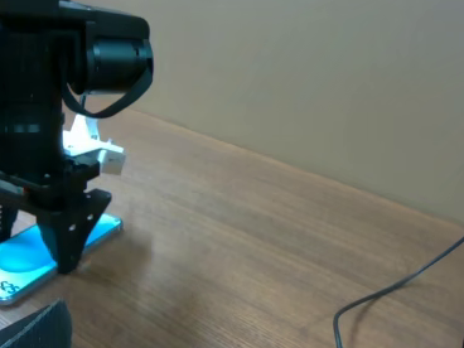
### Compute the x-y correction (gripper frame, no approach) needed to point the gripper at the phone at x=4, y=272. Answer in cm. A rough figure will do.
Move 22 centimetres left and 14 centimetres down.

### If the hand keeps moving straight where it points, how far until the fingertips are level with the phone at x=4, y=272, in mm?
203 millimetres.

